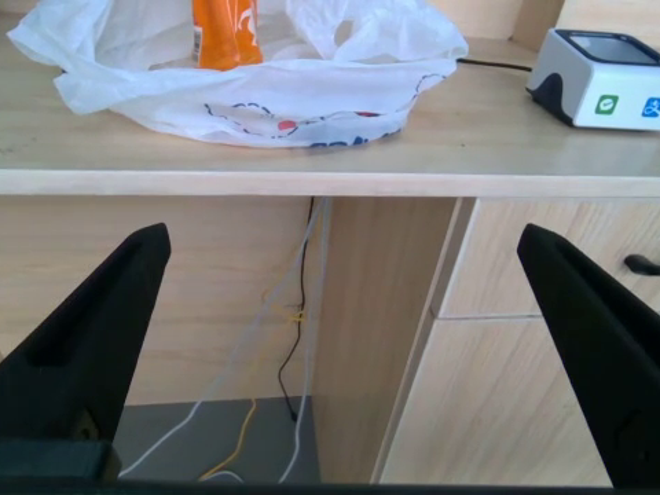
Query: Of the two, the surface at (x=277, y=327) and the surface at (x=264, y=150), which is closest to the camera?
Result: surface at (x=264, y=150)
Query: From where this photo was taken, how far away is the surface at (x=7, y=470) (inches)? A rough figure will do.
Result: 2
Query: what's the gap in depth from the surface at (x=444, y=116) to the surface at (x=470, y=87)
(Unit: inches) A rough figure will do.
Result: 3
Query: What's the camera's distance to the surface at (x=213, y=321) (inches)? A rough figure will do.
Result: 40
